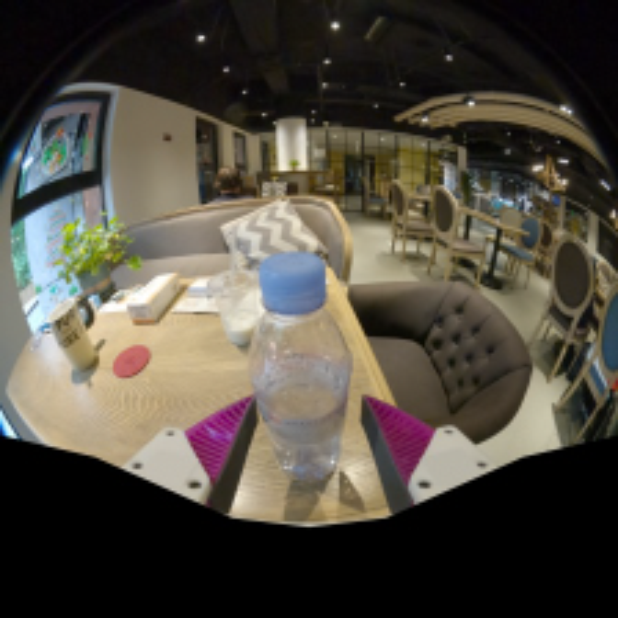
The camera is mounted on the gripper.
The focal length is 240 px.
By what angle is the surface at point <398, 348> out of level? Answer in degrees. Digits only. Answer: 2
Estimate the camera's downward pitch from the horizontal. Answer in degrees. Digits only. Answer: 32
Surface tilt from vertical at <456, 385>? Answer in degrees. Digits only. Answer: 19
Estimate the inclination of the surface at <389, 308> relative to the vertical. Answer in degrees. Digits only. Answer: 28
